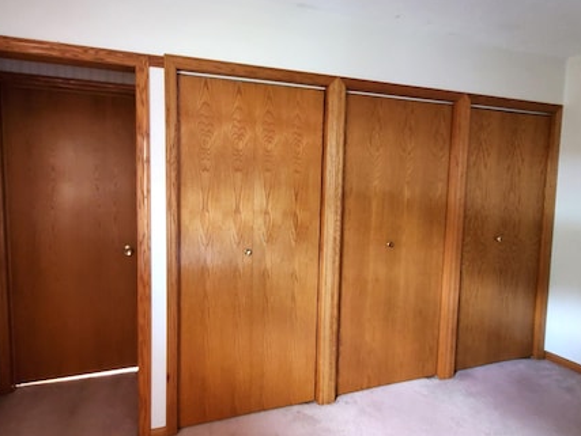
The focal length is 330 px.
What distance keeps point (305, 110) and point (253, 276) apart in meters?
0.98

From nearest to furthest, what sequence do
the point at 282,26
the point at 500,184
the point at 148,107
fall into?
the point at 148,107, the point at 282,26, the point at 500,184

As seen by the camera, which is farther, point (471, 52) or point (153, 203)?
point (471, 52)

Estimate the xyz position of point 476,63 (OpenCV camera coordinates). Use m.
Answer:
(1.21, -1.04, 2.36)

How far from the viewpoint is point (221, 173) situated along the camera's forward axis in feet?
5.49

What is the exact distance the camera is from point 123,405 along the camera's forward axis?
1858 mm

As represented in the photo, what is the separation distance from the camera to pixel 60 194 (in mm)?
1891

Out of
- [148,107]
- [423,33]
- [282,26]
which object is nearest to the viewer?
[148,107]

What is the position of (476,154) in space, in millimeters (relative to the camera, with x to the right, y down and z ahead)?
(1234, -444, 2436)

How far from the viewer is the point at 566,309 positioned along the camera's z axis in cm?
282

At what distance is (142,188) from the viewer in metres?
1.48

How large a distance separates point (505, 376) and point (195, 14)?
10.2 feet

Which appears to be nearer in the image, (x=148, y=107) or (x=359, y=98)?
(x=148, y=107)

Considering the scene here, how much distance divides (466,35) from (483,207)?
115 cm

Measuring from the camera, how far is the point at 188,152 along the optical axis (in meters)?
1.59

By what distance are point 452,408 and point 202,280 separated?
173 cm

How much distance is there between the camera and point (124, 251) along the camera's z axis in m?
2.11

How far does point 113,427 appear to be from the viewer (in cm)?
168

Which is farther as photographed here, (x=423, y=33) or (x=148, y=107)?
(x=423, y=33)

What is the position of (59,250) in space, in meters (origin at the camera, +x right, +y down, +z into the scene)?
(-1.52, 0.21, 1.92)

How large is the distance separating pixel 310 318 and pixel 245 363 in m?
0.46

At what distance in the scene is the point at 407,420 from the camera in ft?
6.67

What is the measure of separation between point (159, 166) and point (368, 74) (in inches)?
52.6
